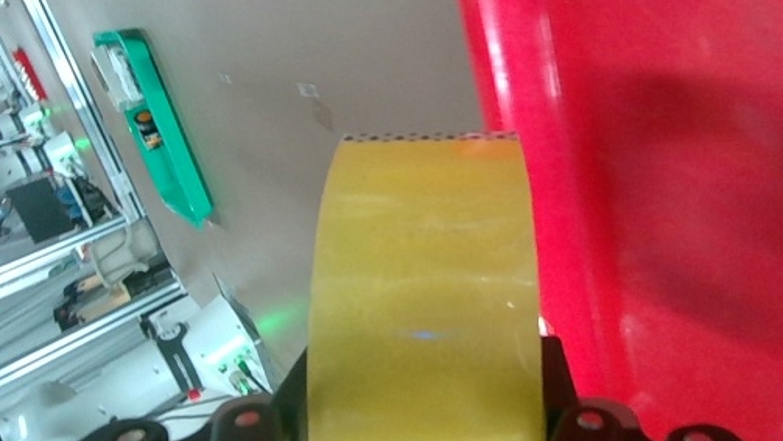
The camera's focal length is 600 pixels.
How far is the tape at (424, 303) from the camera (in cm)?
12.8
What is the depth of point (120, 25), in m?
0.966
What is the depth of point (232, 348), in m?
1.128
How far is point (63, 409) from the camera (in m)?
1.027
